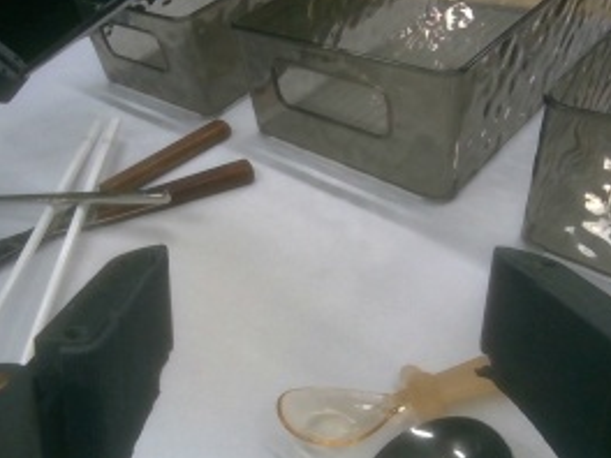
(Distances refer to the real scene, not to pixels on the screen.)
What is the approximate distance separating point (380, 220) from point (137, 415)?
209 millimetres

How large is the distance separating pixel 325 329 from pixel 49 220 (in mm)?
188

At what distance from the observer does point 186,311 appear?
0.803ft

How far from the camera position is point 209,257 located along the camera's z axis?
270 mm

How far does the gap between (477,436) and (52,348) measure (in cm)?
13.9

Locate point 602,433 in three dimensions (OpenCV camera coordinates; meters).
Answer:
(0.043, 0.030, 0.073)

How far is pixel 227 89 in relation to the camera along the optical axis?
1.229ft

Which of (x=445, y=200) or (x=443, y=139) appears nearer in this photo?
(x=443, y=139)

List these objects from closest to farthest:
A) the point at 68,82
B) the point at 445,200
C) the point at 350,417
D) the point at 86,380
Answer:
the point at 86,380 < the point at 350,417 < the point at 445,200 < the point at 68,82

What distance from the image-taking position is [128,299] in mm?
75

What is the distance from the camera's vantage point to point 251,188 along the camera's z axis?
0.310m

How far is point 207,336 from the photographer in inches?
9.14

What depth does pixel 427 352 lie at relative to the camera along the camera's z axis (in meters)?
0.212

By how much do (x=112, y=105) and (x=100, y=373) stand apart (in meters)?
0.400

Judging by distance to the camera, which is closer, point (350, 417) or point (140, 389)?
point (140, 389)

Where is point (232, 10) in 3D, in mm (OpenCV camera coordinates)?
(-51, -151, 348)

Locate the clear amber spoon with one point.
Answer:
[336,415]

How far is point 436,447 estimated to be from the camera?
0.158 metres
